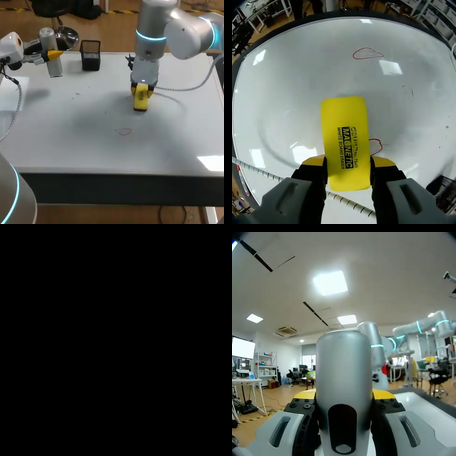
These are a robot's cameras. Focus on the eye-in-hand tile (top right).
Seen from the camera, the surface at (364,30) lies at a depth of 6.4 inches.
The camera is separated from the eraser at (346,142) by 3.7 inches.
The camera depth at the surface at (417,127) is 5.3 inches.
The surface at (356,134) appears at a camera distance of 3.7 inches.
